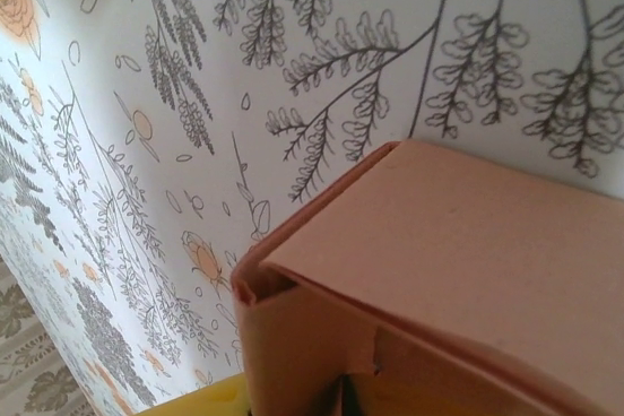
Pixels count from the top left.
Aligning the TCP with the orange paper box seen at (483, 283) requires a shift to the right.
